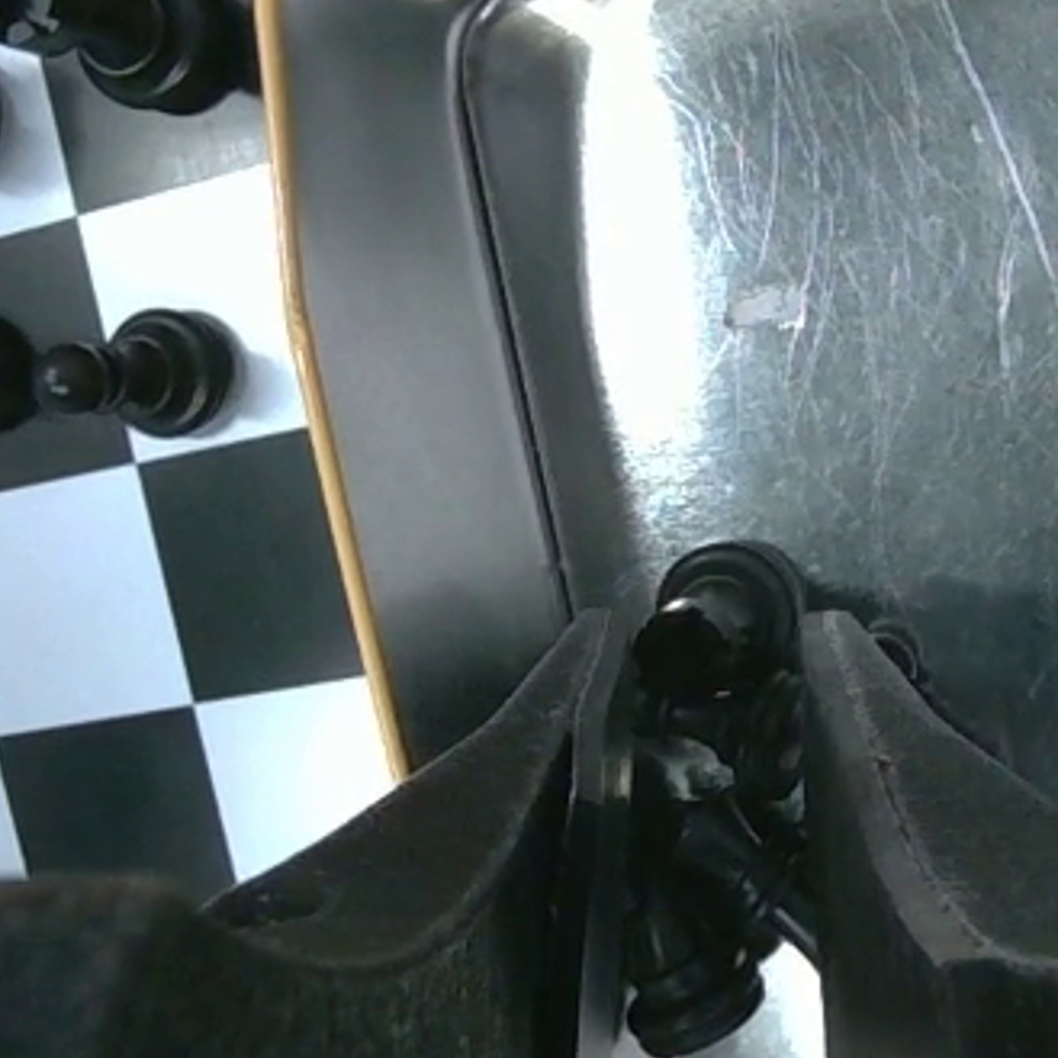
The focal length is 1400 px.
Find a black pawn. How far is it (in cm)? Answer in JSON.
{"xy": [149, 377], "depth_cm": 16.6}
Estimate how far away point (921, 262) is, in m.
0.164
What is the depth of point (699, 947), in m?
0.170
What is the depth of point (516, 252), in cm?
17.4
